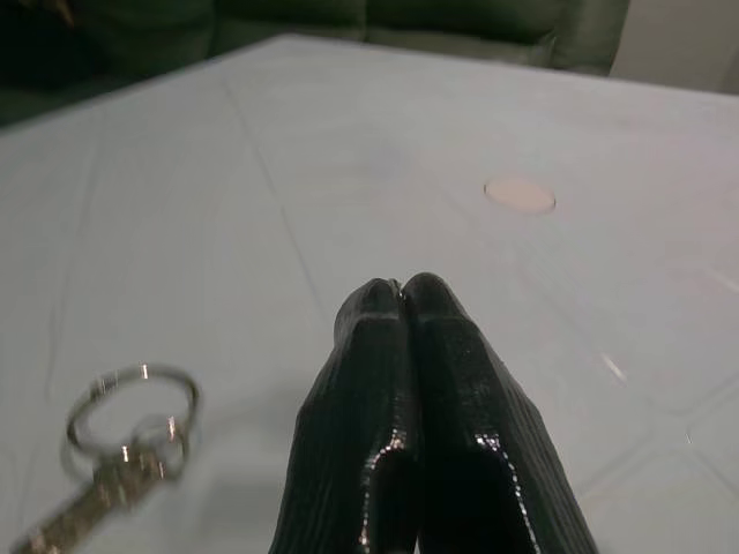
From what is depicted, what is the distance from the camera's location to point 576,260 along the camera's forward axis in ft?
0.87

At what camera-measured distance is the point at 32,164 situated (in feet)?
0.99

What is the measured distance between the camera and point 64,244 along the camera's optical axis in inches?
9.37

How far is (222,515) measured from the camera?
0.14 meters

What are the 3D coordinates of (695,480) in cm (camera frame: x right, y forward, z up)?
(11.4, 16.3, -7.2)

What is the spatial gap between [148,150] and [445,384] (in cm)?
32.6

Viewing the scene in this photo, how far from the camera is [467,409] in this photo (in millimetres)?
61

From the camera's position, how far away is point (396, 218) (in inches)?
11.20

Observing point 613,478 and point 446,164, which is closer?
point 613,478

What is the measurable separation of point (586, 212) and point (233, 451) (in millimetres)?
264

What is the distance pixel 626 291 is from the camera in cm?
24.7

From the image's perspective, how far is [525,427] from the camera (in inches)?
2.44

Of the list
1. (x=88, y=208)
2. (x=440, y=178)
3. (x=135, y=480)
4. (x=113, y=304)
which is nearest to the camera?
(x=135, y=480)

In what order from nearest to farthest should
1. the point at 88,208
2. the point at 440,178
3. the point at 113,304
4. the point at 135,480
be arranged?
the point at 135,480, the point at 113,304, the point at 88,208, the point at 440,178

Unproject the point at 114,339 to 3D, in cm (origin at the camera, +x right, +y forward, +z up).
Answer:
(-10.1, 19.1, -2.7)

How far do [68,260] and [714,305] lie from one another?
1.066ft

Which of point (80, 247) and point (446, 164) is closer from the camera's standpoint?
point (80, 247)

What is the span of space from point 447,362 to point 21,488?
14.6cm

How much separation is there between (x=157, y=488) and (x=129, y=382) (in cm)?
4.5

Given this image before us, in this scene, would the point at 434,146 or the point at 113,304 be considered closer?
the point at 113,304

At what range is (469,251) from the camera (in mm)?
264

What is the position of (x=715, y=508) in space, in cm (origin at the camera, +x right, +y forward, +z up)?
(11.6, 15.6, -7.8)

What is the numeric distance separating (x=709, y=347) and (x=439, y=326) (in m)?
0.21
